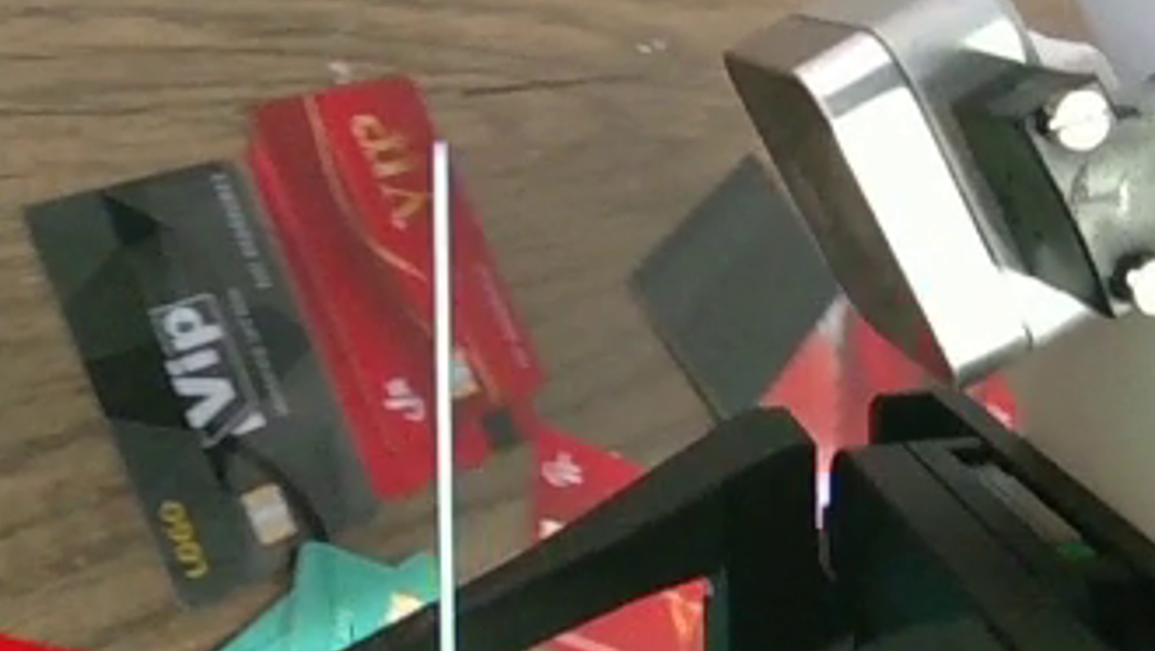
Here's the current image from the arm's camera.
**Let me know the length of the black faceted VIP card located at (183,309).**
Around 8.6 centimetres

